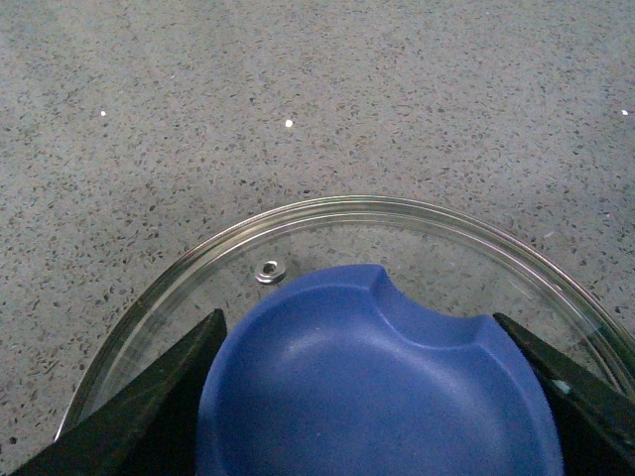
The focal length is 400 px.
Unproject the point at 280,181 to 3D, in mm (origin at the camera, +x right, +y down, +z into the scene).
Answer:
(-15, -26, 166)

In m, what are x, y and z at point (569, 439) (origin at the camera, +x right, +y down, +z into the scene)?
(0.047, 0.036, 0.073)

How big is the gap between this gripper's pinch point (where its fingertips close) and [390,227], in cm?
5.8

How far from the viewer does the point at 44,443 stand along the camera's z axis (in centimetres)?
11.3

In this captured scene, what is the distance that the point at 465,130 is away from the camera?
0.181 m

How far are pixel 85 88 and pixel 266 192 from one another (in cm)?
13.2

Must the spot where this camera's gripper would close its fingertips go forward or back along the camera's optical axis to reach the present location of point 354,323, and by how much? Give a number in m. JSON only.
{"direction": "back", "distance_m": 0.025}

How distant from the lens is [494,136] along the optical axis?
0.584ft

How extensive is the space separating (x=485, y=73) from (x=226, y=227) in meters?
0.158

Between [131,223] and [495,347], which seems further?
[131,223]

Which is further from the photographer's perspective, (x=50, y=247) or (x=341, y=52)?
(x=341, y=52)

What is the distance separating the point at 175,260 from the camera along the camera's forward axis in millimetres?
144

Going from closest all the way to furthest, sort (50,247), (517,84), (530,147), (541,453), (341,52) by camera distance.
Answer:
(541,453) → (50,247) → (530,147) → (517,84) → (341,52)

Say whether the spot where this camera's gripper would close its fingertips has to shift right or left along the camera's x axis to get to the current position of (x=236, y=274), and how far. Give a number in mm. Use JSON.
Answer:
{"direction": "left", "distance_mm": 37}

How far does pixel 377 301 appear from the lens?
0.248 feet

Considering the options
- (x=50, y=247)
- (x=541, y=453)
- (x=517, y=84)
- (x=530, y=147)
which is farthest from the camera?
(x=517, y=84)

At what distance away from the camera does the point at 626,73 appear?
20.2 centimetres

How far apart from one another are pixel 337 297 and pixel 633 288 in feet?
0.390

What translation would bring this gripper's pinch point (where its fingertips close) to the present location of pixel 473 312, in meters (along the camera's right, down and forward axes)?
(0.042, 0.001, 0.027)

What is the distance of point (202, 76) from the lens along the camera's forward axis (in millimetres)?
214

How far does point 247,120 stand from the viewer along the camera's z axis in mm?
190

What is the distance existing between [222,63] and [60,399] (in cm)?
18.1

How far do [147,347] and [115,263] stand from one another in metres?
0.038

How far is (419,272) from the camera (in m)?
0.138

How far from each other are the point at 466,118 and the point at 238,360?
163mm

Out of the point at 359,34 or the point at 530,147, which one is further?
the point at 359,34

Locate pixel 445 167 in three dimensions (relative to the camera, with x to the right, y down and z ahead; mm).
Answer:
(55, -33, 168)
